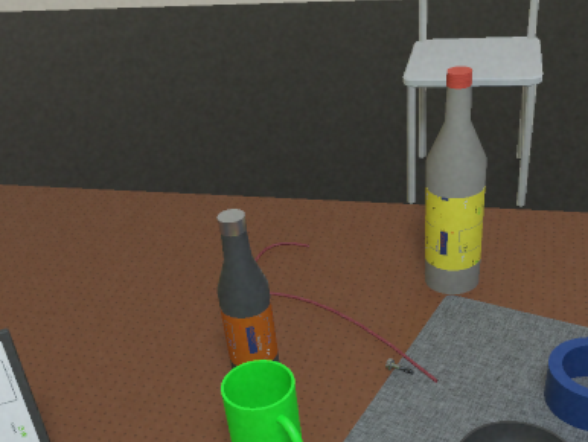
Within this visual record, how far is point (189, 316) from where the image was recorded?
1037 mm

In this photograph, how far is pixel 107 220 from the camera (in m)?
1.311

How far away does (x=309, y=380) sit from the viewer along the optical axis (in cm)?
89.6

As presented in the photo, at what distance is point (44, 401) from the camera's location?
0.907 metres

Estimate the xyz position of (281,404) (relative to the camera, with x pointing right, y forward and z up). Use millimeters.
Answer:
(-13, 713, -181)

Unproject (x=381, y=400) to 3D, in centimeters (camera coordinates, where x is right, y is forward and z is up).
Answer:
(10.4, 85.3, -21.1)

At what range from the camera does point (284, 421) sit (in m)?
0.708

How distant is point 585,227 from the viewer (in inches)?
44.87

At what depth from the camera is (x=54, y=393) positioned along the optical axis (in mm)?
918

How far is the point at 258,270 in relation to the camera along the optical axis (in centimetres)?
82.7

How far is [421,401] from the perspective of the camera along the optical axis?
845 millimetres
